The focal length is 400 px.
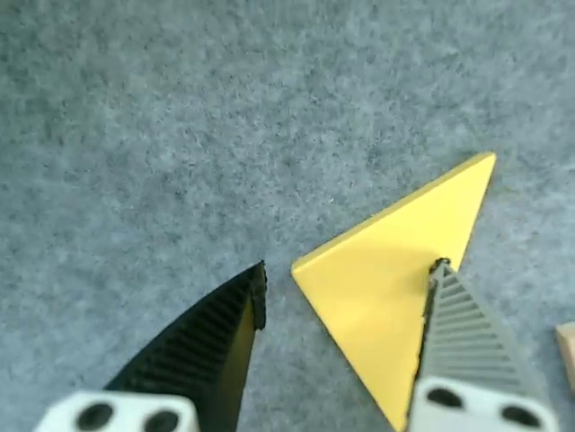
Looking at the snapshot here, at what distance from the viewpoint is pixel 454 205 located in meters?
0.119

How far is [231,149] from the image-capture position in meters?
0.130

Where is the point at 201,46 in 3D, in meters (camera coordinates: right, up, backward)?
(-0.026, 0.052, -0.124)

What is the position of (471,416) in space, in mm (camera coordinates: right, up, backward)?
(31, -34, -69)

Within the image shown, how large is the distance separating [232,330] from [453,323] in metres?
0.052

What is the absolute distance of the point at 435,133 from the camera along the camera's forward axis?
0.397 ft

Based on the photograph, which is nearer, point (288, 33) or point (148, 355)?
point (148, 355)

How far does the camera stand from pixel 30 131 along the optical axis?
0.138 meters

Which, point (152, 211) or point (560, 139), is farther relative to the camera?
point (152, 211)

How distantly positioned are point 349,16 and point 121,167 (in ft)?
0.283

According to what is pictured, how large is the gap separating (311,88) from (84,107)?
7.4cm

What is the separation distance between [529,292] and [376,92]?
0.078 m

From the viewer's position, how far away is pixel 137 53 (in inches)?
5.00

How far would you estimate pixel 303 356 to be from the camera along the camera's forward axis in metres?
0.142

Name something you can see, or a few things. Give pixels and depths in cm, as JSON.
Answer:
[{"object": "yellow triangle", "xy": [387, 262], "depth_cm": 12.4}]

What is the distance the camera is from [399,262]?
0.124 m

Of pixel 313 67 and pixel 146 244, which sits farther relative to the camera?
pixel 146 244

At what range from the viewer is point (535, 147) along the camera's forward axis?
11.8 centimetres
